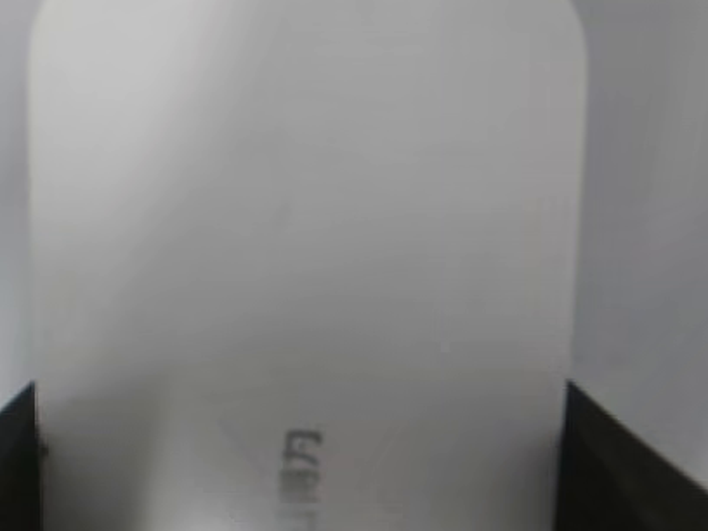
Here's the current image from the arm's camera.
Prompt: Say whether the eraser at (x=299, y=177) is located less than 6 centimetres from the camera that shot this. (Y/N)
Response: N.

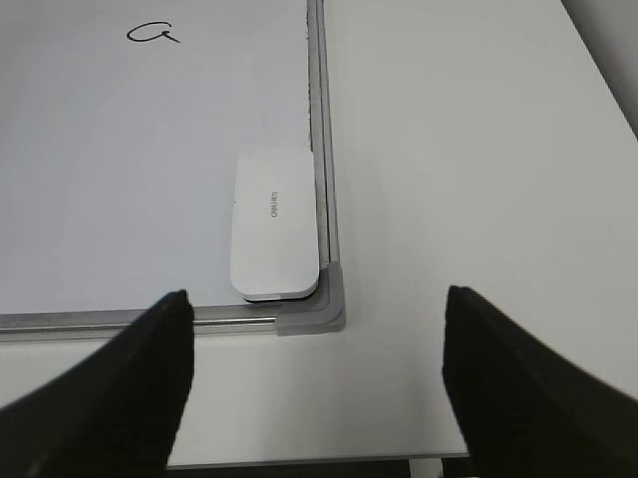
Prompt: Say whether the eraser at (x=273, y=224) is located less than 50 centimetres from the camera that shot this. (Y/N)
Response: Y.

